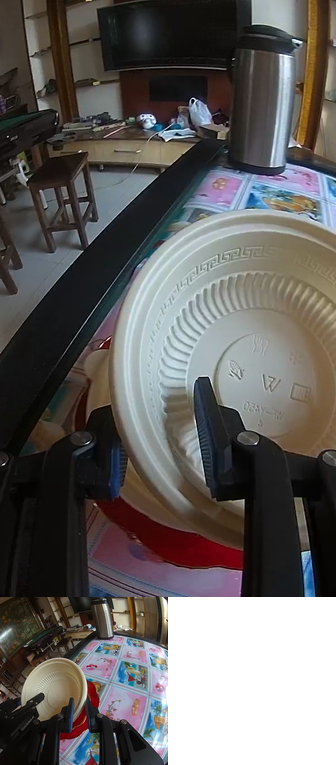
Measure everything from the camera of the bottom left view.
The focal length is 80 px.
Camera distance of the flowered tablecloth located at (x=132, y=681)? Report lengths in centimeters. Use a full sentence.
In this image, the depth of the flowered tablecloth located at (x=132, y=681) is roughly 24.4 centimeters.
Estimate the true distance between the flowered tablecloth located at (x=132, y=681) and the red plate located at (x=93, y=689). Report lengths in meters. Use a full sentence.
The 3D distance between the flowered tablecloth located at (x=132, y=681) and the red plate located at (x=93, y=689) comes to 0.149 meters.
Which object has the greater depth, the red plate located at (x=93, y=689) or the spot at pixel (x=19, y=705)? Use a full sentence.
Comparing the spot at pixel (x=19, y=705) and the red plate located at (x=93, y=689), the more distant object is the red plate located at (x=93, y=689).
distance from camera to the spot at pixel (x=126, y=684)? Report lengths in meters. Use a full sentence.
The spot at pixel (x=126, y=684) sits 0.244 meters from the camera.
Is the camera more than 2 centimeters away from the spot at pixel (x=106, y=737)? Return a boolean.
True
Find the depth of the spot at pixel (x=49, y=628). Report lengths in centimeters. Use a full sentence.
Relative to the camera, the spot at pixel (x=49, y=628) sits at a depth of 240.0 centimeters.
